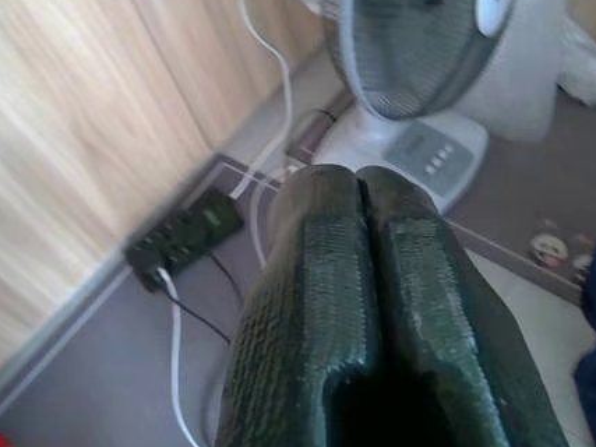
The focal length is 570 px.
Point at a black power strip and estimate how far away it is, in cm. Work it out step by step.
Location: (189, 233)
Endpoints: (135, 275), (232, 199)
Apparent size = sqrt((232 - 135)^2 + (275 - 199)^2) = 123 px
Actual size: about 19.8 cm
Depth = focal length * actual size / apparent size = 570 * 19.8 / 123 = 91.8 cm
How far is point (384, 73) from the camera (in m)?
0.637
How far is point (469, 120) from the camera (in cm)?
96.2
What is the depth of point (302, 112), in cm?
110.1
